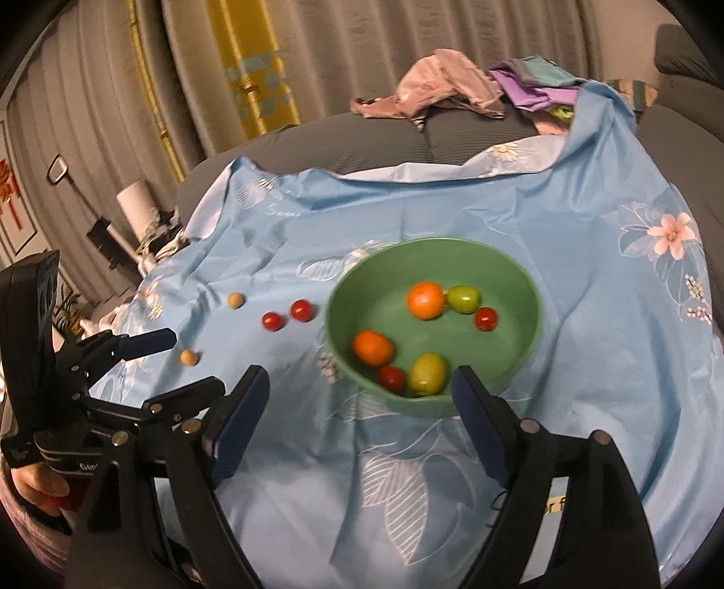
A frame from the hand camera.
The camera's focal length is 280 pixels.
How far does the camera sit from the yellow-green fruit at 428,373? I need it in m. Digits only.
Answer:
0.24
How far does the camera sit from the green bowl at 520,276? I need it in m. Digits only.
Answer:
0.25
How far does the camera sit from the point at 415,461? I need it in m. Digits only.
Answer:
0.21
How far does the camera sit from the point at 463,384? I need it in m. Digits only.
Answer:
0.10
